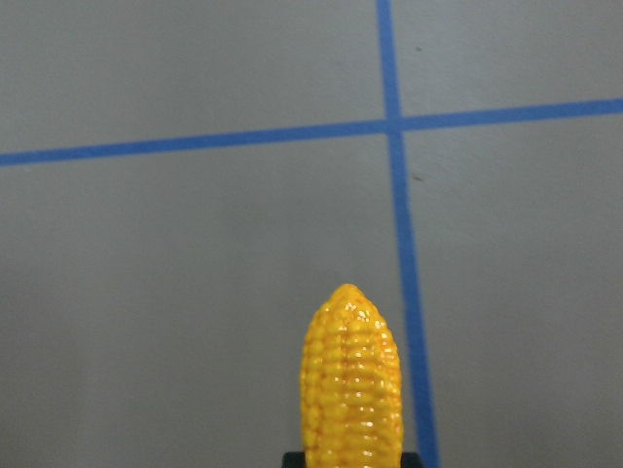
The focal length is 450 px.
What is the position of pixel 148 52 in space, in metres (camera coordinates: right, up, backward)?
(-0.125, 0.137, -0.342)

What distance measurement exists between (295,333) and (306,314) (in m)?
0.012

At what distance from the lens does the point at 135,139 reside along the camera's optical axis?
1.039 ft

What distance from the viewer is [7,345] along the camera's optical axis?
0.921ft

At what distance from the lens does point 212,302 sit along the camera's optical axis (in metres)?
0.269

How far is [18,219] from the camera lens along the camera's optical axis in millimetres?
311

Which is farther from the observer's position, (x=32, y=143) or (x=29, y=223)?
(x=32, y=143)

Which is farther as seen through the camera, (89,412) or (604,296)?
(89,412)

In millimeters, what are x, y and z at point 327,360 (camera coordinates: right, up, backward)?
(6, -47, -164)

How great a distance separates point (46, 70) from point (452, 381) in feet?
1.210

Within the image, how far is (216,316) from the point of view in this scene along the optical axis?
0.872 feet

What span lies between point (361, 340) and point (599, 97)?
22.7cm

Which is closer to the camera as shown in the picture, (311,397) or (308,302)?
(311,397)

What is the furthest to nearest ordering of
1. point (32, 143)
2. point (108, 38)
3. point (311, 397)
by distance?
point (108, 38) > point (32, 143) > point (311, 397)

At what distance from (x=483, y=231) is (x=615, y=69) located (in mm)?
137

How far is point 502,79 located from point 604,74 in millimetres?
60

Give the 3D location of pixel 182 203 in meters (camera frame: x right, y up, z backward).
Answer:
(-0.085, 0.019, -0.294)

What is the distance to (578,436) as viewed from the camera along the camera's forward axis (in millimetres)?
217

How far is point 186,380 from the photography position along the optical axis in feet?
0.842

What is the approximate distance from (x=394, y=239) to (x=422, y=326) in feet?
0.170

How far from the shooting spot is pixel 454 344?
0.240 metres

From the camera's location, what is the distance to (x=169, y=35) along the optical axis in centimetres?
34.5

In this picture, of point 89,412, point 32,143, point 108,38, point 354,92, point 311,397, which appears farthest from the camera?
point 108,38
